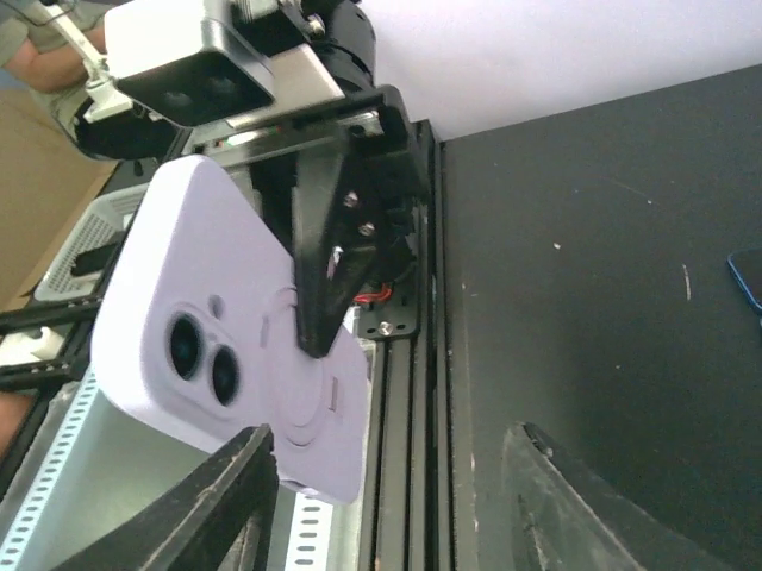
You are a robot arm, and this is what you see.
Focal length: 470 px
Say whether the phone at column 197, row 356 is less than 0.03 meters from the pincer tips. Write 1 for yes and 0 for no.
0
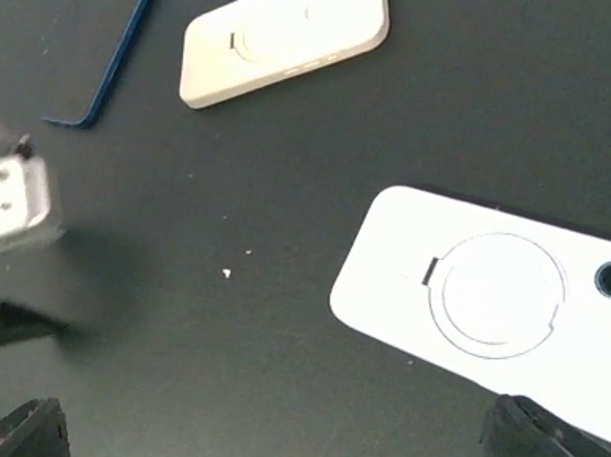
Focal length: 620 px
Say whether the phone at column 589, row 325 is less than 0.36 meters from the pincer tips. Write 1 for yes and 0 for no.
1
